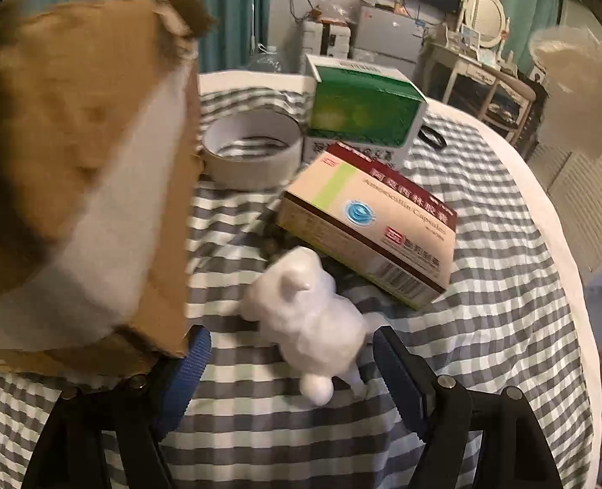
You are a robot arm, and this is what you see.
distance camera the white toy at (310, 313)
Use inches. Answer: 4.3
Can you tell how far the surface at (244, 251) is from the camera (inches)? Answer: 6.2
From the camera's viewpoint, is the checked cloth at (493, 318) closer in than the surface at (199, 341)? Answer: no
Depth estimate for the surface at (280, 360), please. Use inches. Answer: 4.9
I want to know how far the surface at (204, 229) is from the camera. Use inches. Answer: 6.5
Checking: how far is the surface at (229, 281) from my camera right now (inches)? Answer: 5.7
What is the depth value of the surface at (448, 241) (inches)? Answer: 5.6
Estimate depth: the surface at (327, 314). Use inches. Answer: 4.4
